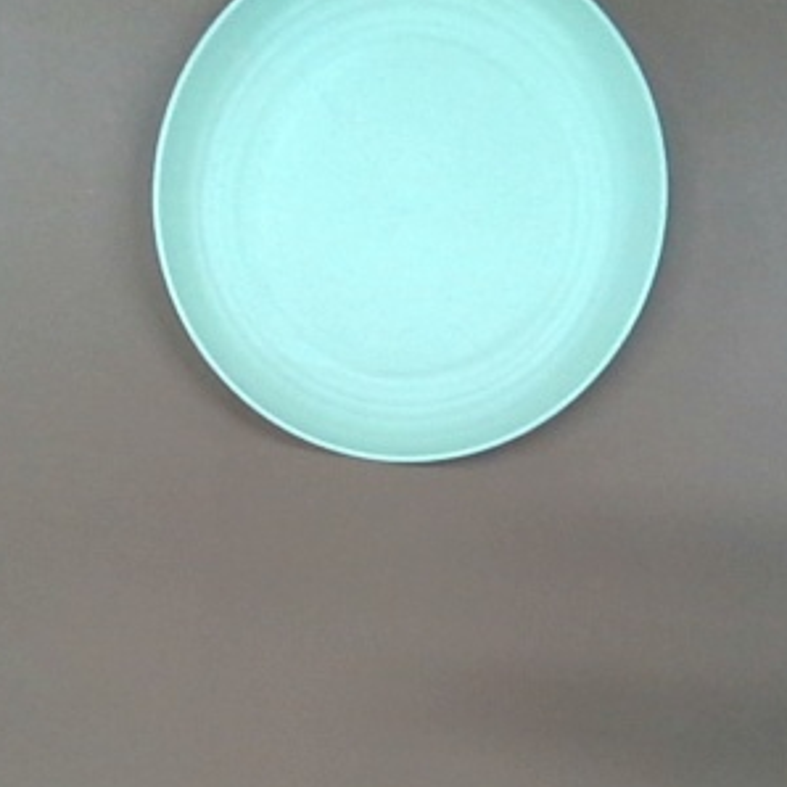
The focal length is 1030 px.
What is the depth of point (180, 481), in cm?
50.5
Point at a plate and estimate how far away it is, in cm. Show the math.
Pixel: (413, 170)
Edges: (154, 192), (666, 192)
Size in pixels = 666 - 154 = 512 px
Real size: about 22.7 cm
Distance from the camera = focal length * real size / size in pixels = 1030 * 22.7 / 512 = 45.7 cm
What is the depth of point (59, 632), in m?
0.527
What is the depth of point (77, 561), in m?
0.517
